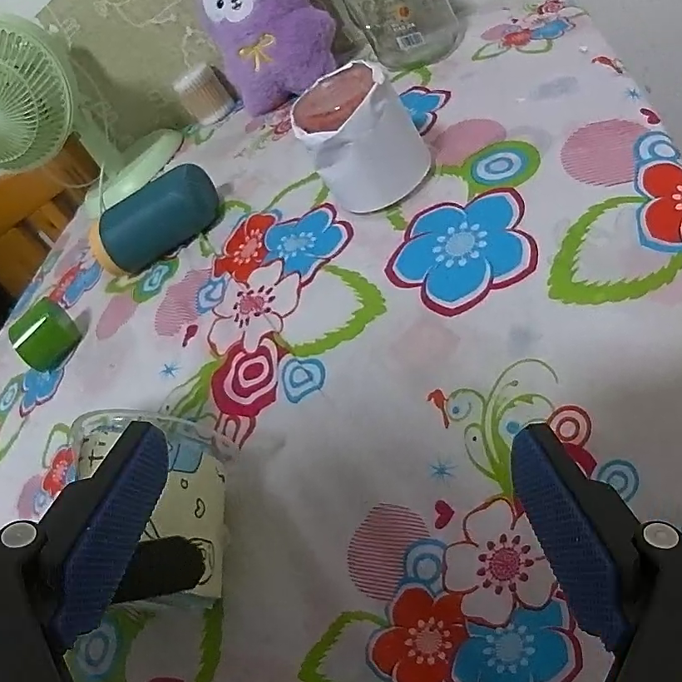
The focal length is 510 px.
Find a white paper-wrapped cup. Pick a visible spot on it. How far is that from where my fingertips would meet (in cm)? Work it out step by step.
Where the fingertips would meet: pixel (342, 434), depth: about 12.9 cm
White paper-wrapped cup: pixel (372, 162), depth: about 27.8 cm
Forward = object depth - fingertip depth = 27.8 - 12.9 = 14.9 cm
Right of the fingertips: about 1.7 cm
Down from the fingertips: about -10.9 cm
Straight-line distance = sqrt(forward^2 + right^2 + down^2) = sqrt(14.9^2 + 1.7^2 + (-10.9)^2) = 18.5 cm
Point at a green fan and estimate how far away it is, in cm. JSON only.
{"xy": [2, 91], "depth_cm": 43.9}
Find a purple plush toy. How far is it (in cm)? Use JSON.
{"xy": [274, 38], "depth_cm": 47.2}
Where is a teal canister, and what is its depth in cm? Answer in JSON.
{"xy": [168, 211], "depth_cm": 38.5}
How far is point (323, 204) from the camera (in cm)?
34.3
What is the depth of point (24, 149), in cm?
50.3
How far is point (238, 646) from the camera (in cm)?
16.0
